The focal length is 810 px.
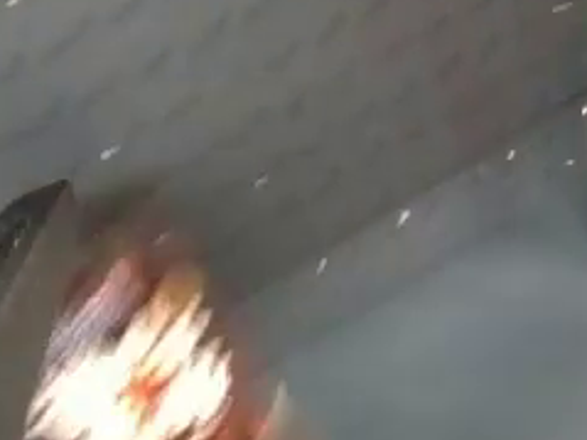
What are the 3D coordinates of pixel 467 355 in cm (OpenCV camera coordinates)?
(8.2, 6.4, 37.1)

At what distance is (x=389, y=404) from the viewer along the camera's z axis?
1.188 ft

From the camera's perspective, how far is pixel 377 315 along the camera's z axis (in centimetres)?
39.9

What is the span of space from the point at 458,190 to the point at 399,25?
0.350 feet

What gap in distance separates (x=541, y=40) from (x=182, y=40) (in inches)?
7.12

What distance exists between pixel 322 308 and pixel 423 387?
0.069m

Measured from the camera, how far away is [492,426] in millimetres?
343

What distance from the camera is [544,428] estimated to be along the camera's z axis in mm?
337

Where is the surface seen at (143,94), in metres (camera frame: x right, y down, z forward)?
(-0.054, -0.045, 0.297)

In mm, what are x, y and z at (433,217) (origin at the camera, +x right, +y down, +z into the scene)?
(72, -1, 411)

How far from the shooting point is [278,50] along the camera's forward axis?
1.031ft

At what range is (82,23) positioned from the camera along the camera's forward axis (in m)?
0.271

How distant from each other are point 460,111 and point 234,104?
0.391 ft

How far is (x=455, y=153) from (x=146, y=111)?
0.537 ft

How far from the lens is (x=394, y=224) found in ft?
1.316

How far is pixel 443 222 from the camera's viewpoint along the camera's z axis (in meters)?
0.415

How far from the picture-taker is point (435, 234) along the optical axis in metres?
0.417
